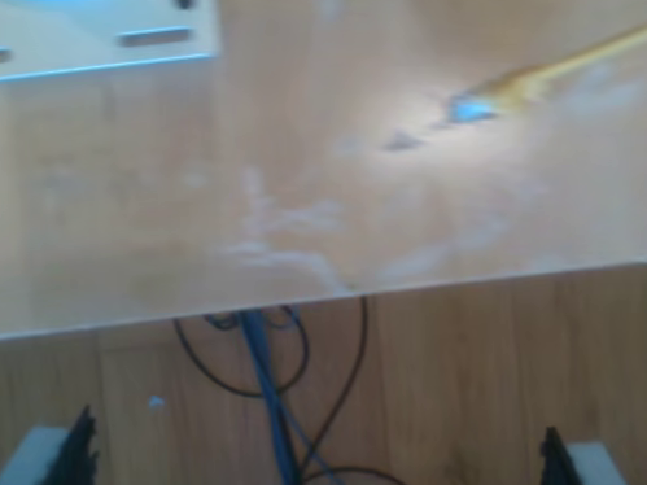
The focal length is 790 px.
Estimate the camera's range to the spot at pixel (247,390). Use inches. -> 43.8 inches
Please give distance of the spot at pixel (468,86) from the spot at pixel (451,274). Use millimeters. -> 86 millimeters
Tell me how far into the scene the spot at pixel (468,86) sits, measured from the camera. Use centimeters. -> 35.7 centimeters
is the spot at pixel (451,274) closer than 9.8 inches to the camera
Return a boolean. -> false
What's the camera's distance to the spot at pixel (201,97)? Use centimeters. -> 35.2 centimeters
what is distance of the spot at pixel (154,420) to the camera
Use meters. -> 1.114 meters
